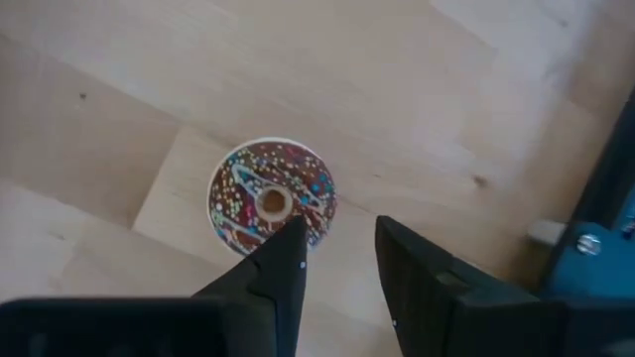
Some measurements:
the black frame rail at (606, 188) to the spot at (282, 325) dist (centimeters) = 19
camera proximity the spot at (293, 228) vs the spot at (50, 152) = spot at (293, 228)
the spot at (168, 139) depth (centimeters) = 13
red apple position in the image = no red apple visible
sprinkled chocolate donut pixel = (273, 193)
